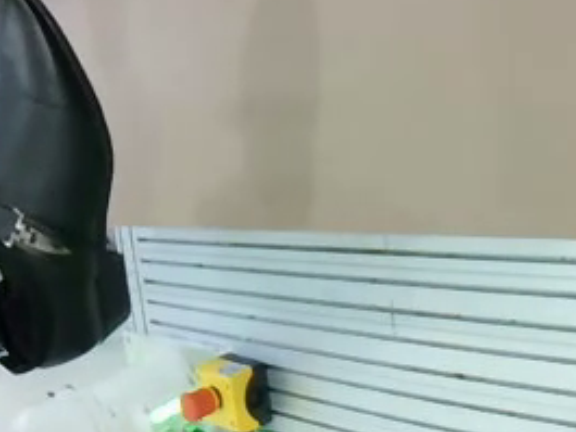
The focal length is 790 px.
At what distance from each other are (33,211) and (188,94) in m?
0.269

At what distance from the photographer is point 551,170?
478 millimetres

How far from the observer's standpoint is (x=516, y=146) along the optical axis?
494mm

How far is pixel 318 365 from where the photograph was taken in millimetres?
885

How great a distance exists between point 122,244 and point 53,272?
64.5cm

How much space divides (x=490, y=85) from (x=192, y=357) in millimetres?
684

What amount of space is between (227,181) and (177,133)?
0.084 meters

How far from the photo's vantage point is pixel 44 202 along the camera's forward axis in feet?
1.660

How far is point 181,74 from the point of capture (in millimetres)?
740

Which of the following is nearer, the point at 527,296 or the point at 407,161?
the point at 407,161

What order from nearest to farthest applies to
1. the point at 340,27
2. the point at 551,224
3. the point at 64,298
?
the point at 551,224 → the point at 64,298 → the point at 340,27

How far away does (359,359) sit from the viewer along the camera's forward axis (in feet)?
2.741

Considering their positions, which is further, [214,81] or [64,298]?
[214,81]

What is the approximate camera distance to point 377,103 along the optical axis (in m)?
0.574

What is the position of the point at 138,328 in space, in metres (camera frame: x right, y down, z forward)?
(-0.228, 0.168, 1.170)

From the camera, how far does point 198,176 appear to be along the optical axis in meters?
0.750

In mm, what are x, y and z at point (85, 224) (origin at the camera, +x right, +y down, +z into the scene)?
(-137, 6, 525)

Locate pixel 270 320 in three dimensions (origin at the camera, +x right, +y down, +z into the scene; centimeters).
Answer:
(-2.2, 12.3, 93.4)

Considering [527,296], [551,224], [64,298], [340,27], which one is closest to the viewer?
[551,224]

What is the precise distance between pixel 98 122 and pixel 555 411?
458mm

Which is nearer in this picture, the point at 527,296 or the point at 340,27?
the point at 340,27

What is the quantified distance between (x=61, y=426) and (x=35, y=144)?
551 millimetres

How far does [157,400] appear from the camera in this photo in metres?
1.015
